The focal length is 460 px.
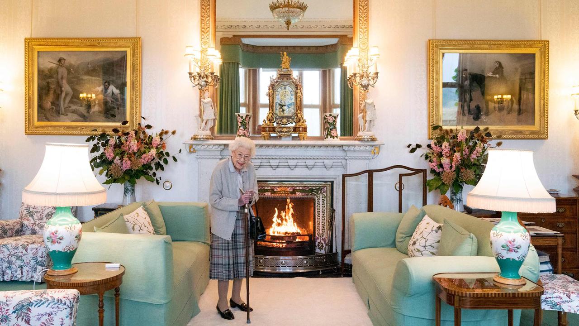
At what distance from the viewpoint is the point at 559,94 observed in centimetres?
575

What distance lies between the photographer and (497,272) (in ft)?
9.54

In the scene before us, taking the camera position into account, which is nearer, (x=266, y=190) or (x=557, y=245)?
(x=557, y=245)

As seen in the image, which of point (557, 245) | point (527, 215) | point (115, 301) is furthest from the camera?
point (527, 215)

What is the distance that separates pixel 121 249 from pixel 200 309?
1.25 meters

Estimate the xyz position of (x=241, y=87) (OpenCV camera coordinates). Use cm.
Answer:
(-60, -95, 582)

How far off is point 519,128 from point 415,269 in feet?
12.1

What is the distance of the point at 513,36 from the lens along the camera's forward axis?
19.0ft

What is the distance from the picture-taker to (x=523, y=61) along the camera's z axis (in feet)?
18.8

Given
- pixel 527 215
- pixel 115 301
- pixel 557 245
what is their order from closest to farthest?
1. pixel 115 301
2. pixel 557 245
3. pixel 527 215

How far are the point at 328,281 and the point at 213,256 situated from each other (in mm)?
1657

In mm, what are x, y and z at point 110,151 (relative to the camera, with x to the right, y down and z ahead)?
(-2067, -128, 5328)

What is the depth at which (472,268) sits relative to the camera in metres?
2.93

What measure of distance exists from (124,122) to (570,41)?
5579 millimetres

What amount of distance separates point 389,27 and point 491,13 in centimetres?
129

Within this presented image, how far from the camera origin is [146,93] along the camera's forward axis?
5.84 m

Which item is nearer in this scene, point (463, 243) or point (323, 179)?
point (463, 243)

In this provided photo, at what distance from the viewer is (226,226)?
3.78 metres

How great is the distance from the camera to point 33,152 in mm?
5852

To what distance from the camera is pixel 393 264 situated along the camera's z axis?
391cm

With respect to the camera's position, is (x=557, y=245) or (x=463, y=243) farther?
(x=557, y=245)

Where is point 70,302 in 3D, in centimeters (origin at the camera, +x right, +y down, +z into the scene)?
(-103, 65, 218)

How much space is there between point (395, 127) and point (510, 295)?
3.48m
